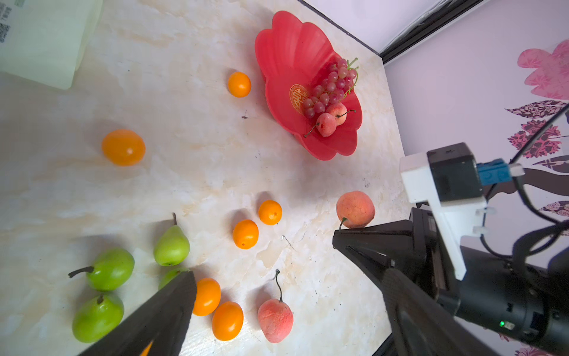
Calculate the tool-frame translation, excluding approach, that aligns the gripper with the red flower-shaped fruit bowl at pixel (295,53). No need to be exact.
The in-plane displacement from the gripper axis to the red flower-shaped fruit bowl at pixel (295,53) amounts to 0.02 m right and 0.10 m up.
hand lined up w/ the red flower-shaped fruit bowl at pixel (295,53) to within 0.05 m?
No.
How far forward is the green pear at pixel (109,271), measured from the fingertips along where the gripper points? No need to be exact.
About 0.05 m along the axis.
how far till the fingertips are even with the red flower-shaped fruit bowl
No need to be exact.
Approximately 0.37 m.
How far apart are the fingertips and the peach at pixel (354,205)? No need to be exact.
The fingertips are 0.15 m from the peach at pixel (354,205).
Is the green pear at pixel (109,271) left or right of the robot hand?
Left, judging by the image.
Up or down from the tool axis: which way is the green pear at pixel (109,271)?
In gripper coordinates, pointing straight at the green pear at pixel (109,271) requires the gripper to move down.
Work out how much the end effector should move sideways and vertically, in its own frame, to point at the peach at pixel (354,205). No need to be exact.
The sideways and vertical offset from the gripper's axis to the peach at pixel (354,205) is 0.08 m right and 0.04 m down.
